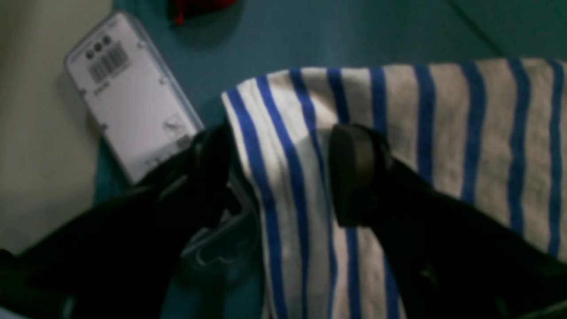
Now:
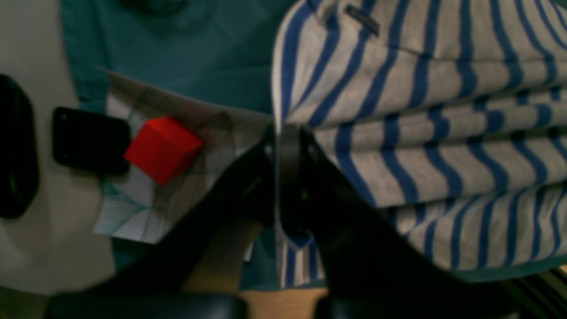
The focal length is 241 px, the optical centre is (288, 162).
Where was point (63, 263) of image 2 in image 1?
out of view
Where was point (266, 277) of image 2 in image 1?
out of view
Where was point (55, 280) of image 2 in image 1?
out of view
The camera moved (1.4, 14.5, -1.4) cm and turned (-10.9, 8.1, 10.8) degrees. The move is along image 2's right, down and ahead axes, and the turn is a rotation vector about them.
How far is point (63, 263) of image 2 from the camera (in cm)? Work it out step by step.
Match in image 1: out of view, so can't triangulate
Depth ~ 21.1 cm
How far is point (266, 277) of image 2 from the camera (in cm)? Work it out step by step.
Match in image 1: out of view, so can't triangulate
Depth ~ 19.9 cm
